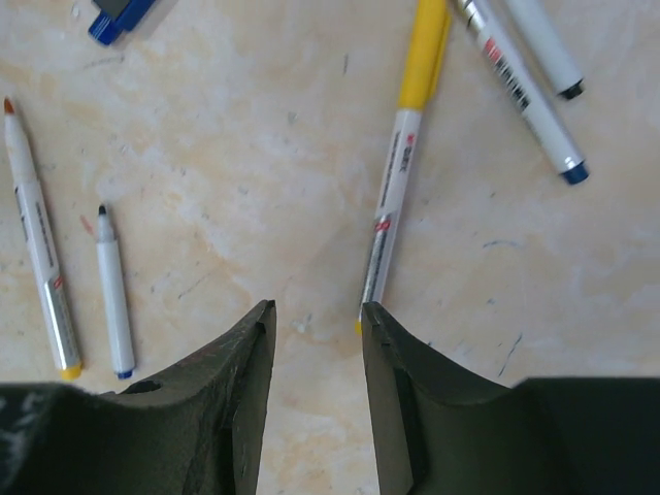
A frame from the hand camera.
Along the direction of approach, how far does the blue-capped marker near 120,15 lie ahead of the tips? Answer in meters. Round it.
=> 0.09
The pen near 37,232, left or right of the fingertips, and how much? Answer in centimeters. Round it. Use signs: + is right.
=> -13
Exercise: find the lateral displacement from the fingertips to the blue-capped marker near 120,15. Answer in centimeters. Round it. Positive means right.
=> -8
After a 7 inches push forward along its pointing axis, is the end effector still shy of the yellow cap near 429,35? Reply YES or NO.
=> NO.
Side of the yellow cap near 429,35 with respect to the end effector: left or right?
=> right
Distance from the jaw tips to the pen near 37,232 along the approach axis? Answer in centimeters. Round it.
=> 5
